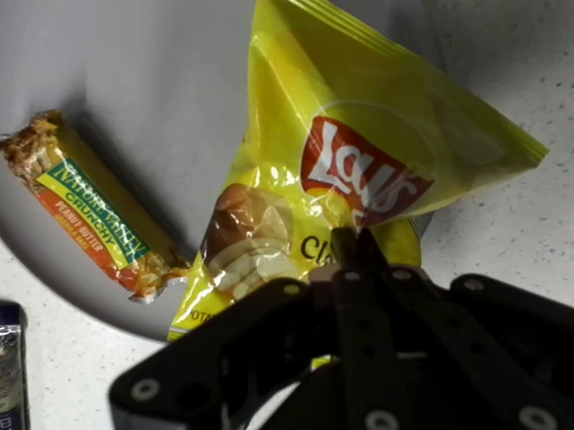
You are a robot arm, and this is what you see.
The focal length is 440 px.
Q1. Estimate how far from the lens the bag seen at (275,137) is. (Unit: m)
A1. 0.161

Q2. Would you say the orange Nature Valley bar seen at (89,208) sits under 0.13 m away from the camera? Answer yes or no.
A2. No

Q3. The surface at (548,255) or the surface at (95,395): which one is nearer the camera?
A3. surface at (548,255)

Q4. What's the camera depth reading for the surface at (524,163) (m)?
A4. 0.149

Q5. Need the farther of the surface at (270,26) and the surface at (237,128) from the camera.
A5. surface at (237,128)

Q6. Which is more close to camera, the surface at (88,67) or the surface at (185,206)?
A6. surface at (88,67)

